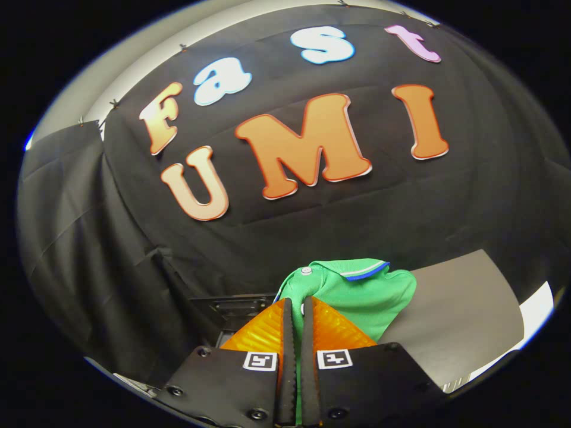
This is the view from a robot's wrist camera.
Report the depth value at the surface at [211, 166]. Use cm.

63.1

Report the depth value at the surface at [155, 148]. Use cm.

64.0

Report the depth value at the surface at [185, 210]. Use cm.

75.1

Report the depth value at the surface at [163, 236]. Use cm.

83.3

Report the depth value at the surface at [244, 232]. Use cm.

73.8

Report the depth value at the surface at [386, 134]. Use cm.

47.1

